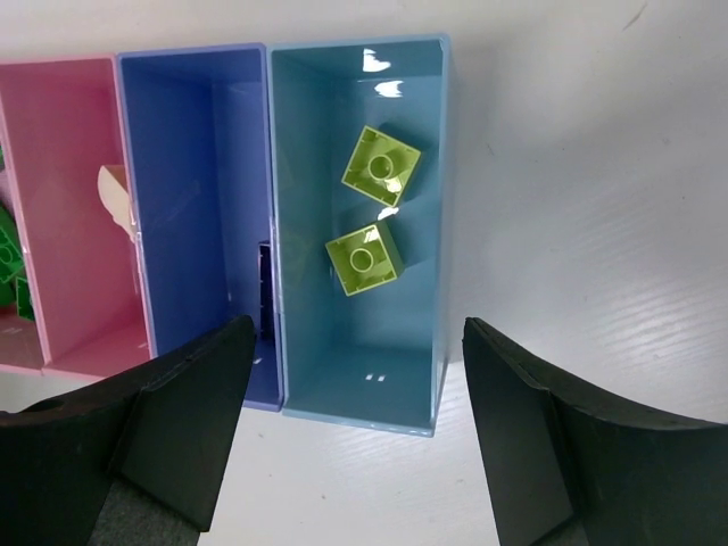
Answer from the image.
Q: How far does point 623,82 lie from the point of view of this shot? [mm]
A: 213 millimeters
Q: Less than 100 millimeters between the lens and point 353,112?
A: no
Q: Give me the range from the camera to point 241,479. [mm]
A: 330 millimeters
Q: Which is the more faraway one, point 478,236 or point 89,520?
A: point 478,236
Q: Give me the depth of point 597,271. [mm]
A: 236 millimeters
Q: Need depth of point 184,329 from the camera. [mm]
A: 253 millimeters
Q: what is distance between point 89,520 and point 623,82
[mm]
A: 254 millimeters
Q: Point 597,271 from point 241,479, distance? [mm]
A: 283 millimeters
